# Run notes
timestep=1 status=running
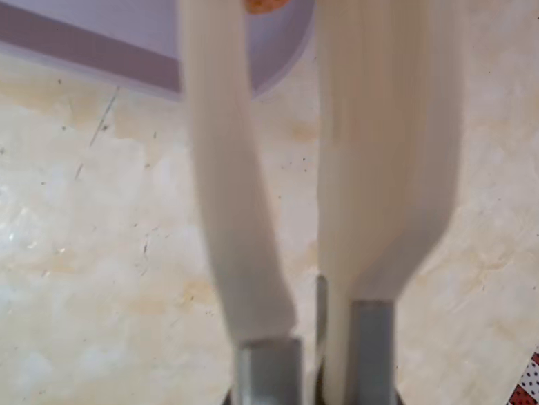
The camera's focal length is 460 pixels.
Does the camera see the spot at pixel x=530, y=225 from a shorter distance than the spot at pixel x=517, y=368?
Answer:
yes
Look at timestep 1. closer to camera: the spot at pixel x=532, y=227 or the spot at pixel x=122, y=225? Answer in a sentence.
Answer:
Of the spot at pixel x=532, y=227 and the spot at pixel x=122, y=225, the lower depth value goes to the spot at pixel x=122, y=225.
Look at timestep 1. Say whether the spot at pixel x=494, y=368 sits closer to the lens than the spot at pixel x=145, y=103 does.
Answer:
no
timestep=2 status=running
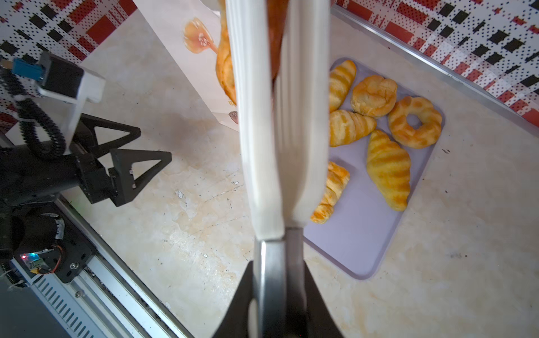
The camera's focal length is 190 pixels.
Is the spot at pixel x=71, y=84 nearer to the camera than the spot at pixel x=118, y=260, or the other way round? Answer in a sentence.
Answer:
Depth-wise, of the spot at pixel x=118, y=260 and the spot at pixel x=71, y=84, the nearer is the spot at pixel x=71, y=84.
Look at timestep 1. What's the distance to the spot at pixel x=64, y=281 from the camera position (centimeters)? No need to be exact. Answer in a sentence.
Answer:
The depth at the spot at pixel x=64, y=281 is 17 centimetres.
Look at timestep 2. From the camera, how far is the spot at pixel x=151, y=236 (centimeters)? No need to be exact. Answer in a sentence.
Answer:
Along the camera's viewing axis, the spot at pixel x=151, y=236 is 38 centimetres out.
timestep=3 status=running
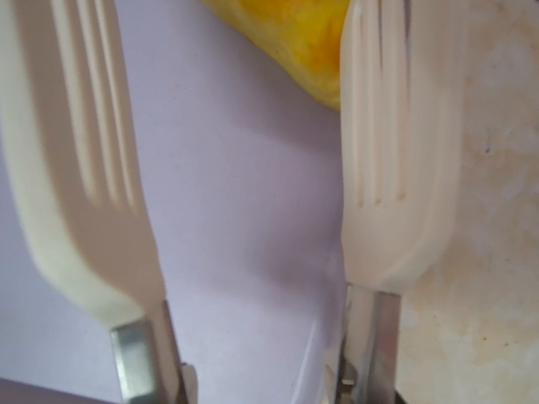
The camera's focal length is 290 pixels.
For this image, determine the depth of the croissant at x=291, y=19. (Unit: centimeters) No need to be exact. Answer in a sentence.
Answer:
From where the picture was taken, the croissant at x=291, y=19 is about 10 centimetres away.
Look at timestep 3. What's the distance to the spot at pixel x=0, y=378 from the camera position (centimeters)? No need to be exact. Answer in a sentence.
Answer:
The depth of the spot at pixel x=0, y=378 is 14 centimetres.
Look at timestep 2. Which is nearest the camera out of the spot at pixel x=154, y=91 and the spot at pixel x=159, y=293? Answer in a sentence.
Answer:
When the spot at pixel x=154, y=91 and the spot at pixel x=159, y=293 are compared by distance to the camera, the closer is the spot at pixel x=159, y=293.
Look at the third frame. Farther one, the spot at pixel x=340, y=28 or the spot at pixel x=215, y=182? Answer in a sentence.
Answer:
Of the two, the spot at pixel x=340, y=28 and the spot at pixel x=215, y=182, the farther is the spot at pixel x=215, y=182.
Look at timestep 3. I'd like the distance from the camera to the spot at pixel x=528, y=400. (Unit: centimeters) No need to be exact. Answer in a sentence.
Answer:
The estimated depth of the spot at pixel x=528, y=400 from the camera is 15 centimetres.
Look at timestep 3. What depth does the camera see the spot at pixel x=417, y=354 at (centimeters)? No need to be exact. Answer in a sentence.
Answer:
The camera sees the spot at pixel x=417, y=354 at a depth of 15 centimetres.
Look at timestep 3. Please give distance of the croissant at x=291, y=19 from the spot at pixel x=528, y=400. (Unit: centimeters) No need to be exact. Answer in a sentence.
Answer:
As the crow flies, the croissant at x=291, y=19 to the spot at pixel x=528, y=400 is 21 centimetres.
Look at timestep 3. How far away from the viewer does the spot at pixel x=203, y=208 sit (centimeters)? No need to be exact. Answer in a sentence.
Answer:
The camera sees the spot at pixel x=203, y=208 at a depth of 14 centimetres.
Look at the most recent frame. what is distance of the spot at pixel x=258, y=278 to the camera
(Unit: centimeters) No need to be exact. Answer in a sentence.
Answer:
The camera is separated from the spot at pixel x=258, y=278 by 14 centimetres.
